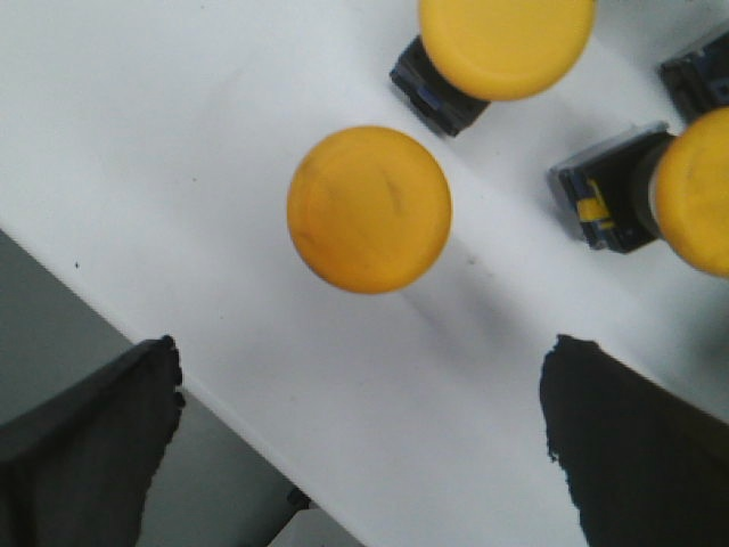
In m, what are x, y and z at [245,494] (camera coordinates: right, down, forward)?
(-0.206, 0.421, 0.965)

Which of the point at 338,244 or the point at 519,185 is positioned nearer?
the point at 338,244

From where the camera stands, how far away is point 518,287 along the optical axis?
20.3 centimetres

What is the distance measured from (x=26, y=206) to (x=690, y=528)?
212 mm

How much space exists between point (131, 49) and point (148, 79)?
0.037 feet

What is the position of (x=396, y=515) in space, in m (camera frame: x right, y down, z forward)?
(0.012, 0.101, 0.212)

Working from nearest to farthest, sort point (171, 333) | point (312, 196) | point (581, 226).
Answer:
point (312, 196)
point (581, 226)
point (171, 333)

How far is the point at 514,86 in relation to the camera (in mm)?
123

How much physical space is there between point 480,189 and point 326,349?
0.080m

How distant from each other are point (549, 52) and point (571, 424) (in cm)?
7.7

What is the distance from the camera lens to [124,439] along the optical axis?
87 mm

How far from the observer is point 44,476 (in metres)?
0.064

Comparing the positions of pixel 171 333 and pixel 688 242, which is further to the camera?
pixel 171 333

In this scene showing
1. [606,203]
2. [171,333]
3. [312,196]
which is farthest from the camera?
[171,333]

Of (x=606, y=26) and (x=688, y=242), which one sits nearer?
(x=688, y=242)

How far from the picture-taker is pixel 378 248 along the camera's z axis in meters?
0.127

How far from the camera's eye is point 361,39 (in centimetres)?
19.4

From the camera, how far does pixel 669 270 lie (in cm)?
20.3

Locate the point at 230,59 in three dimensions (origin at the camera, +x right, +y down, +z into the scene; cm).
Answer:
(-4.7, -6.5, 19.5)

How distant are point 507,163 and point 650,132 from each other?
0.046 metres

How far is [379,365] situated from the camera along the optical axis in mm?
206

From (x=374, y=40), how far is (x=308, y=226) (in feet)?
0.319

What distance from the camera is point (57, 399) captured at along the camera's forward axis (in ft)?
0.263
